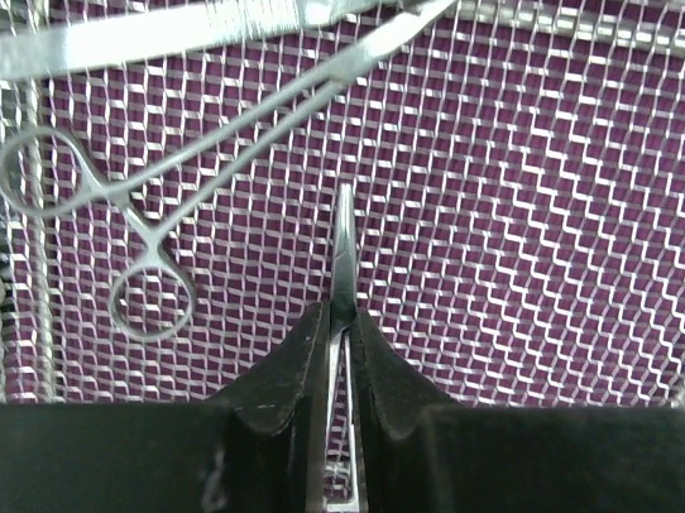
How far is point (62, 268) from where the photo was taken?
0.502 ft

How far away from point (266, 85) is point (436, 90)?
0.05 metres

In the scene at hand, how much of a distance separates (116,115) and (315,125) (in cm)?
5.5

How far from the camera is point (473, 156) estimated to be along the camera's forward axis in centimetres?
13.7

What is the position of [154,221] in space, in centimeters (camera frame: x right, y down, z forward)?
(-5.5, -1.0, 14.6)

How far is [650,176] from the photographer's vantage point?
0.14 m

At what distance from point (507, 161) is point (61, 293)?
5.56 inches

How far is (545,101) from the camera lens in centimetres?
13.2

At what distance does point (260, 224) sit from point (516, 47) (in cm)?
8.4

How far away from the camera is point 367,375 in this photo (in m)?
0.09

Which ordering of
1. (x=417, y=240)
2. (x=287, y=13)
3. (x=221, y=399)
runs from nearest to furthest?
(x=221, y=399) < (x=287, y=13) < (x=417, y=240)

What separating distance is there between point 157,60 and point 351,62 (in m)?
0.05

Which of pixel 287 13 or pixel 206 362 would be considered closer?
pixel 287 13

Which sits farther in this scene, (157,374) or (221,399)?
(157,374)

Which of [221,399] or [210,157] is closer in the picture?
[221,399]

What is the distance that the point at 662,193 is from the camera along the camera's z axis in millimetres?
138

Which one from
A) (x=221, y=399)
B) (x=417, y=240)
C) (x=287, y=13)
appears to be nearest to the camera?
(x=221, y=399)

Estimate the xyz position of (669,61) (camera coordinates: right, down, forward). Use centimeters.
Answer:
(8.6, -5.1, 12.7)

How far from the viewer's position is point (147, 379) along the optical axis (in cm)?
16.5

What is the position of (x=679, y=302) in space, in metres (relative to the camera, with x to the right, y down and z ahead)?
(0.103, 0.014, 0.150)

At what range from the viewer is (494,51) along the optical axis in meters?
0.13

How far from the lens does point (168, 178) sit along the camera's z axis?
0.14 m

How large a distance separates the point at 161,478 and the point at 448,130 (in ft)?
0.40
